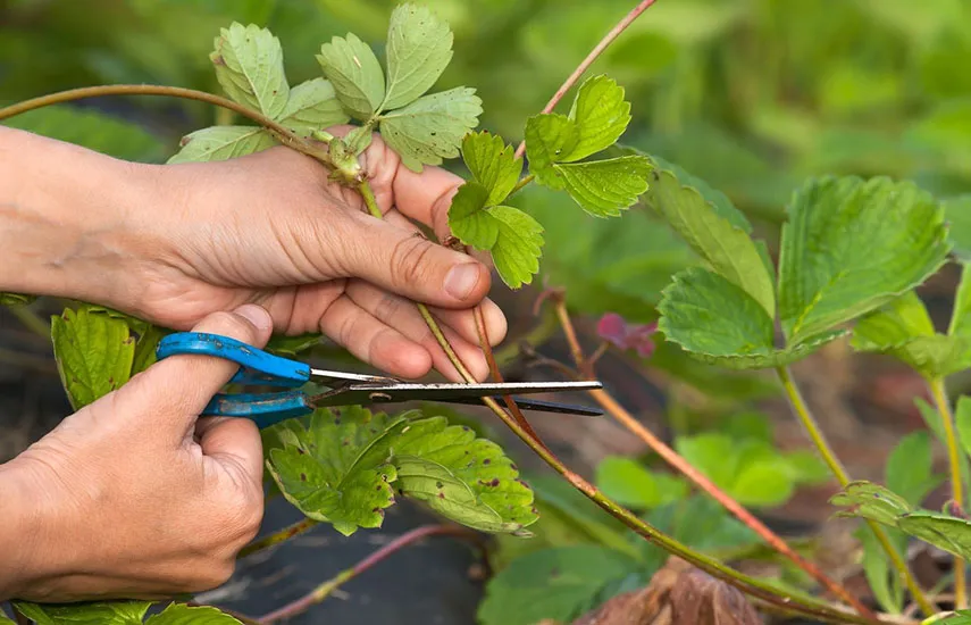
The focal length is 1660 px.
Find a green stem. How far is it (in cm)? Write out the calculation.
Position in the image: (844, 481)
Opposite edges: (776, 367), (930, 613)
Apparent size = sqrt((930 - 776)^2 + (613 - 367)^2) = 290 px
Actual size ≈ 12.1 cm
Distance = focal length * actual size / apparent size = 1660 * 12.1 / 290 = 69.3 cm
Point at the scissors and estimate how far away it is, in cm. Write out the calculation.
Position in the image: (340, 383)
Opposite edges: (159, 359), (602, 414)
Apparent size = sqrt((602 - 159)^2 + (414 - 359)^2) = 446 px
Actual size ≈ 17.0 cm
Distance = focal length * actual size / apparent size = 1660 * 17.0 / 446 = 63.3 cm
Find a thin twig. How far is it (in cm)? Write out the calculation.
Position in the image: (694, 472)
Opposite edges: (555, 308), (873, 617)
Apparent size = sqrt((873 - 555)^2 + (617 - 308)^2) = 443 px
Actual size ≈ 18.5 cm
Distance = focal length * actual size / apparent size = 1660 * 18.5 / 443 = 69.3 cm
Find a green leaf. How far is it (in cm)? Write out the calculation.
Position in the image: (723, 324)
Opposite edges: (662, 297), (805, 356)
Apparent size = sqrt((805 - 662)^2 + (356 - 297)^2) = 155 px
Actual size ≈ 6.2 cm
Distance = focal length * actual size / apparent size = 1660 * 6.2 / 155 = 66.4 cm
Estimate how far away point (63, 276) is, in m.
0.666
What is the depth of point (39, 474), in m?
0.594
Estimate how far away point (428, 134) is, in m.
0.641
